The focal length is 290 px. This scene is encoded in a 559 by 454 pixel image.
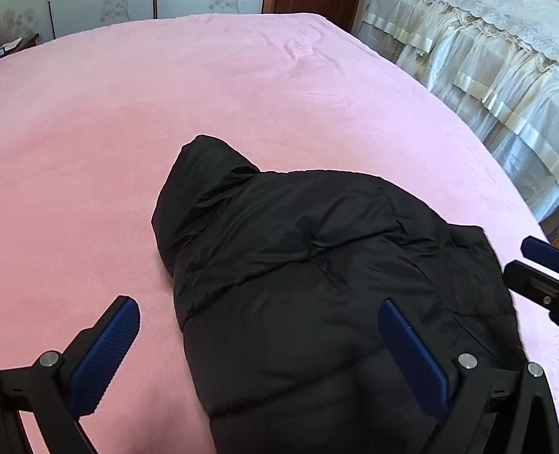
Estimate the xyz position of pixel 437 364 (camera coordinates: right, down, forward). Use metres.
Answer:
(0.047, 0.040, 0.068)

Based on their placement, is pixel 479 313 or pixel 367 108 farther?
pixel 367 108

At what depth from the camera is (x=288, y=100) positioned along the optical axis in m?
0.478

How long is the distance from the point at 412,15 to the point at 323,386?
1.682 m

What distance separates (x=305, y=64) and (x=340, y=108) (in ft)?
0.691

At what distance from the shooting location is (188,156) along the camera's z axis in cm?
22.3

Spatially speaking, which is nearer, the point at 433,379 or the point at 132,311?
the point at 433,379

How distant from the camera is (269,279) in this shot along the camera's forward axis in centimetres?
18.5

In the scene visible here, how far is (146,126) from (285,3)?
7.909ft

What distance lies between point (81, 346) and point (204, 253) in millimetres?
130

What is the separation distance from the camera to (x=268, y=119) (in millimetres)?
431

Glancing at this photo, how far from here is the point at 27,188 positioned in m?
0.271

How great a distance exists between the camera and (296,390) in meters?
0.145

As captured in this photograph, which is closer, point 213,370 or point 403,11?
point 213,370

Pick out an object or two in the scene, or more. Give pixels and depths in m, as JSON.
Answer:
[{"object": "pink bed", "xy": [72, 135], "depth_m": 0.344}, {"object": "black puffy hooded jacket", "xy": [326, 274], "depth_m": 0.189}]

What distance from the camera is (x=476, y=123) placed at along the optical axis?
3.076ft

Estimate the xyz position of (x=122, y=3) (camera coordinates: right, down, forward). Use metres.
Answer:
(-0.917, -1.354, 1.127)

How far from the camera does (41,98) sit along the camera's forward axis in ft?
1.329
